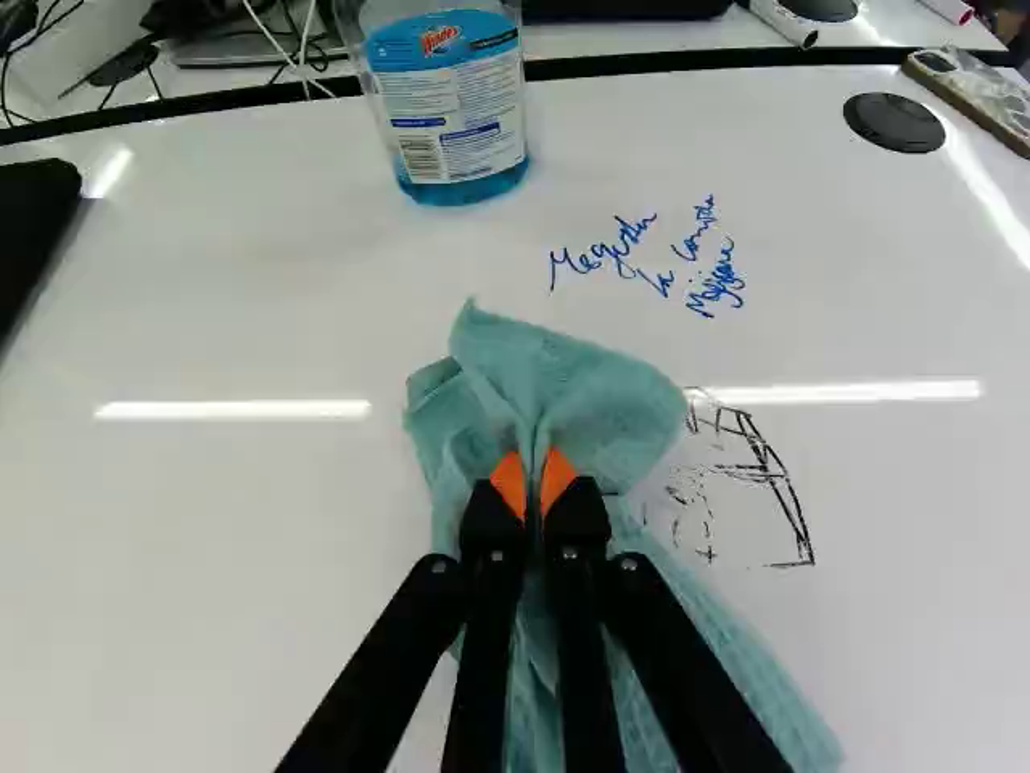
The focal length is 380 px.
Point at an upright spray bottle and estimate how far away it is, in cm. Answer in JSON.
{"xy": [451, 113], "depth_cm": 25.4}
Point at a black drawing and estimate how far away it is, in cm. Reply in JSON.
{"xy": [787, 508], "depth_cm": 21.1}
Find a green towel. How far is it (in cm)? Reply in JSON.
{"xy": [565, 387], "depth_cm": 18.0}
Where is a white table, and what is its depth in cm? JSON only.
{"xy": [242, 292], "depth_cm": 28.9}
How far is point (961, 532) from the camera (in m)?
0.20
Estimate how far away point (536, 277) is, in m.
0.28
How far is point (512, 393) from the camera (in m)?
0.18
